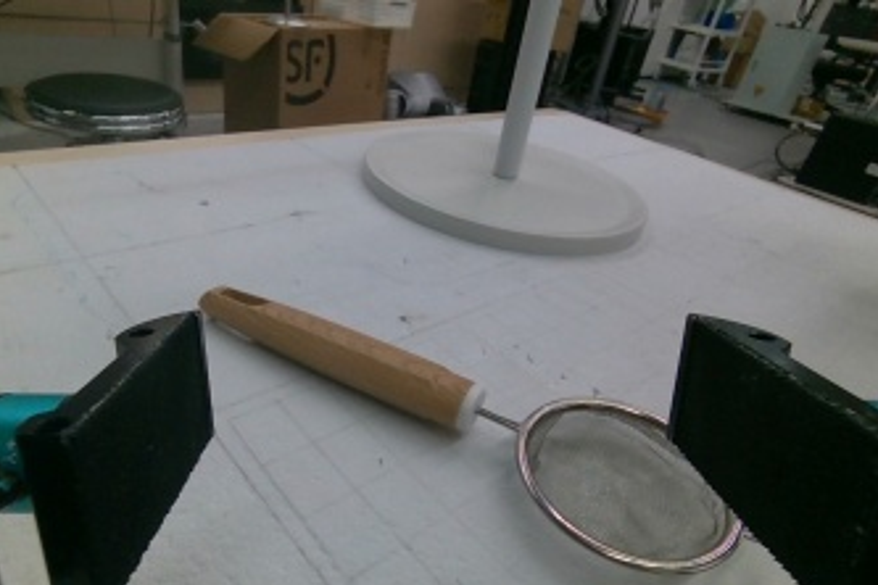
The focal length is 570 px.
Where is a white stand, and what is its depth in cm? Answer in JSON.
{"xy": [547, 204], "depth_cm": 38.6}
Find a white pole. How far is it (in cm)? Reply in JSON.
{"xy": [547, 25], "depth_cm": 36.4}
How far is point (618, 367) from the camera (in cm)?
25.7
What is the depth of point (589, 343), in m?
0.271
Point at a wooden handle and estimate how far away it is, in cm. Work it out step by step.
Location: (359, 362)
Opposite edges: (330, 376), (350, 330)
Apparent size = √((350 − 330)² + (376 − 330)²) = 50 px
Real size ≈ 1.9 cm
Depth = focal length × real size / apparent size = 570 × 1.9 / 50 = 21.7 cm
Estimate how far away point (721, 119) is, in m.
3.514
